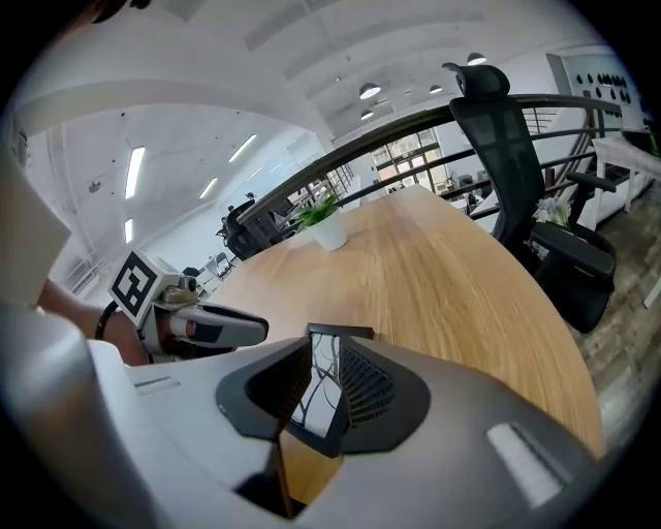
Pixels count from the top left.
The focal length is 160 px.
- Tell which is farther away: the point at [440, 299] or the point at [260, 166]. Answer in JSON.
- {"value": "point at [260, 166]"}
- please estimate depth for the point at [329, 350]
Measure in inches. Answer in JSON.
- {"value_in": 7.8}
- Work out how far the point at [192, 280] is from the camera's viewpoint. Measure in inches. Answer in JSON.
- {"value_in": 7.1}
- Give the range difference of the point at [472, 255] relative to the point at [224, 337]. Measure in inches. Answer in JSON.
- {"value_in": 2.3}
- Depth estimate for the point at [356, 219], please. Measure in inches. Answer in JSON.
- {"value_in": 21.6}
